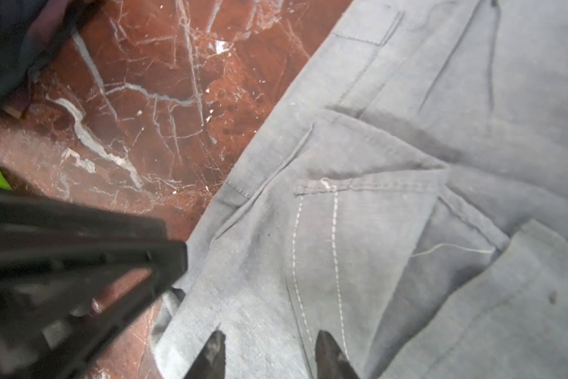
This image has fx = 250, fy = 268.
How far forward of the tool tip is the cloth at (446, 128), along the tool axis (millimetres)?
75 mm
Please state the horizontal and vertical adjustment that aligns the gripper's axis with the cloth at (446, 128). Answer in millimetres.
99 mm right / 58 mm up
